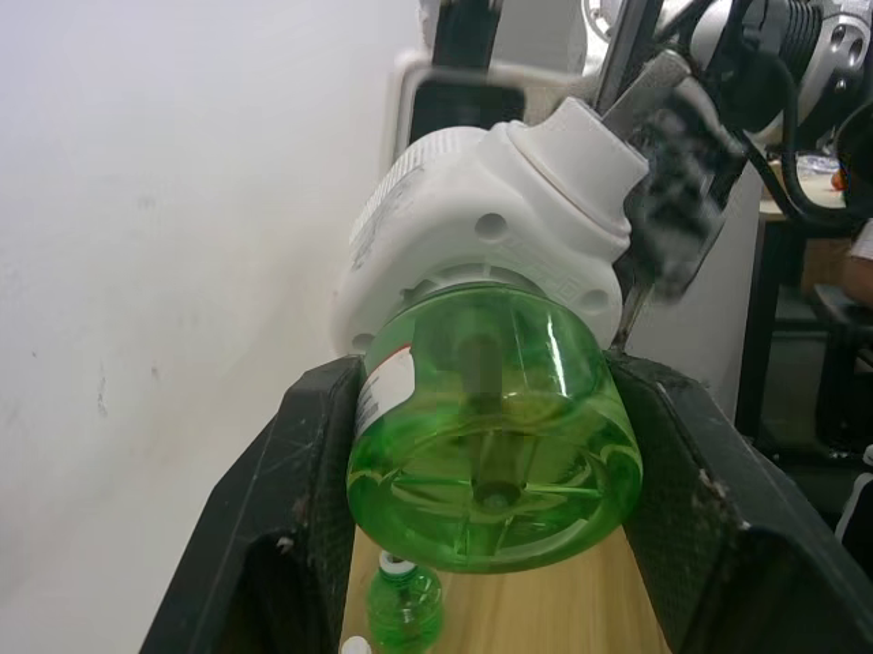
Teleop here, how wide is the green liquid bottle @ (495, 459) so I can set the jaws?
around 1.4 inches
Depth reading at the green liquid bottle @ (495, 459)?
around 2.8 inches
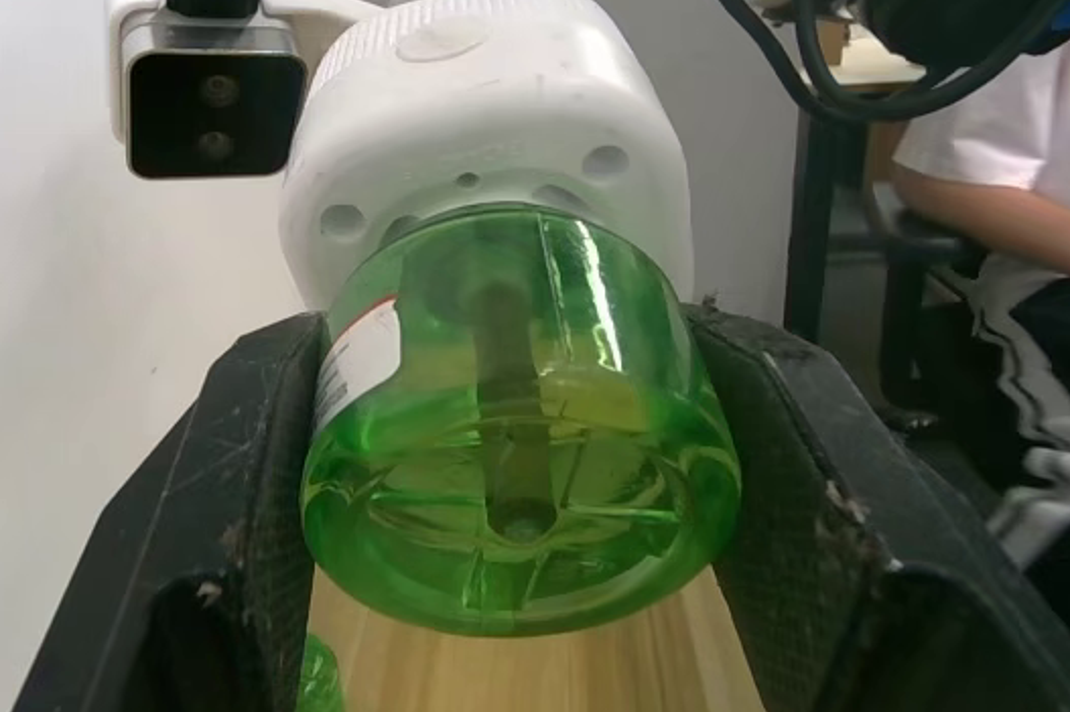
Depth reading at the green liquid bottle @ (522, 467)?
around 2.8 inches
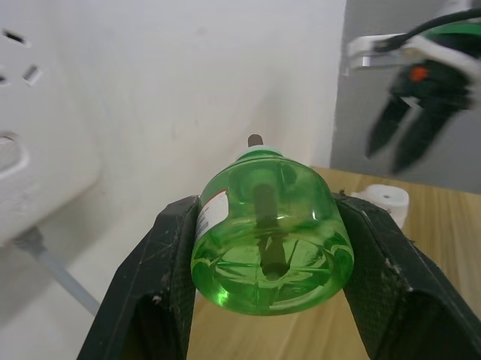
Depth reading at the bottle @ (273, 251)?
around 2.8 inches
